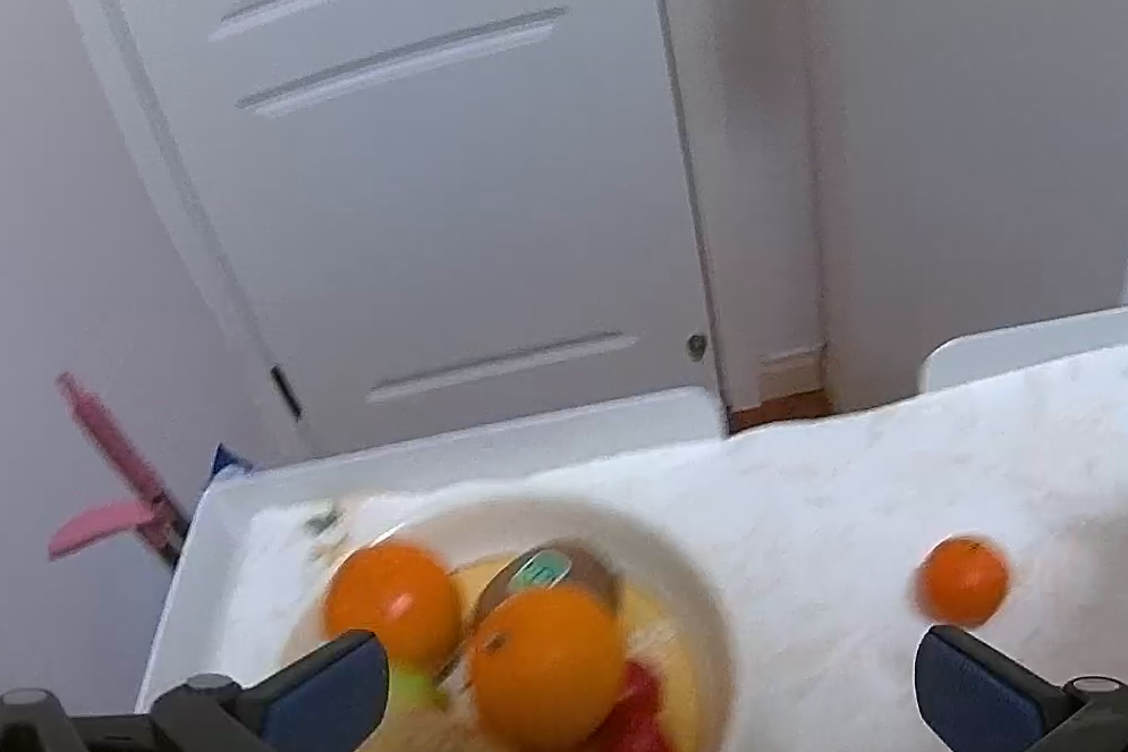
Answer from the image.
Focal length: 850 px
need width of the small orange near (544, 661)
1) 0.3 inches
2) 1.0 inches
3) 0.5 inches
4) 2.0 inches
4

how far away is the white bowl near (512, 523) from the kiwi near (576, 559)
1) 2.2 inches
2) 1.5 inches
1

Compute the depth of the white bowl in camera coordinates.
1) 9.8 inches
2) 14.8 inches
2

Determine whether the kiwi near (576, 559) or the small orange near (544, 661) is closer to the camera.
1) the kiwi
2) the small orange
2

